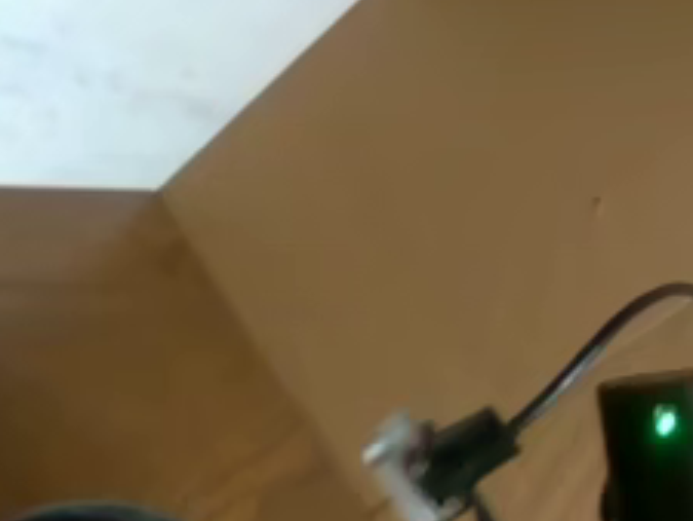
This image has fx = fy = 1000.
- Assess if point (414,380) is at a larger distance from the camera than point (26,331). Format: JSON
- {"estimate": true}
- Which has the lower depth value, point (47,467) or point (374,510)? Format: JSON
- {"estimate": "point (47,467)"}
- Camera-to-point (565,500) range (centimetres)? Format: JSON
- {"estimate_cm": 94.2}
- What depth does the camera see point (405,72) at (centimetres)? Format: JSON
- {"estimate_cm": 97.1}
- Let me check the distance from point (414,380) to point (565,500). Report lengths in centimetres. Format: JSON
- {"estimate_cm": 18.0}
